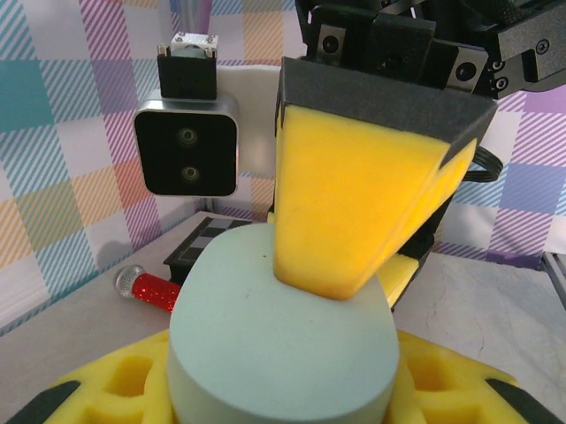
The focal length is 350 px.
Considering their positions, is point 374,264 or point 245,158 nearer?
point 374,264

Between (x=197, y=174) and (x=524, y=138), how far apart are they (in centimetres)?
65.4

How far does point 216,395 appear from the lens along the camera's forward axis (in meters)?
0.05

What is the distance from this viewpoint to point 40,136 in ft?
1.65

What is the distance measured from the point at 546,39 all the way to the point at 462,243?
616mm

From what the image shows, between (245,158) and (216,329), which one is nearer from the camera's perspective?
(216,329)

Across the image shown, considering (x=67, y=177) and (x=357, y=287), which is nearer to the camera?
(x=357, y=287)

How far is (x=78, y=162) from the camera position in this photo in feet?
1.85

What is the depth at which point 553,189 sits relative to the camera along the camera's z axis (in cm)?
60.8

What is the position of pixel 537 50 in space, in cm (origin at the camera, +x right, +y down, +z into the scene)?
(11.9, -7.5, 15.8)

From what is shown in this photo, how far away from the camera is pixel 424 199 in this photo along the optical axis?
0.208 feet

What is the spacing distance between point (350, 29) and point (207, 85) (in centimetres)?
5.9

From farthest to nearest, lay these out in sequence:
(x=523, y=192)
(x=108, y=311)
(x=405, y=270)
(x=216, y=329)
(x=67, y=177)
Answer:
(x=523, y=192) > (x=67, y=177) > (x=108, y=311) > (x=405, y=270) > (x=216, y=329)

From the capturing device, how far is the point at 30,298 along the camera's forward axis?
51.7 centimetres

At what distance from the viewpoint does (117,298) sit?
538 millimetres

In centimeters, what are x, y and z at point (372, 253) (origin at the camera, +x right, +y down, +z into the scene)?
(1.7, 0.7, 6.2)

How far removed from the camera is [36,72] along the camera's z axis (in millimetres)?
487

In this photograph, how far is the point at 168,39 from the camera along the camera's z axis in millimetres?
713

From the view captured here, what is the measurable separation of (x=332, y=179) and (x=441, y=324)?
1.606 ft

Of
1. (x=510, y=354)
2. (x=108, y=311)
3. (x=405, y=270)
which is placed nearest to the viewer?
(x=405, y=270)

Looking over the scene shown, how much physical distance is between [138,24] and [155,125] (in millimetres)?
627

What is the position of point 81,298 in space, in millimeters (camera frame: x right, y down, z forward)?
(-307, 133, 539)

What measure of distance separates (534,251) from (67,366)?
787mm
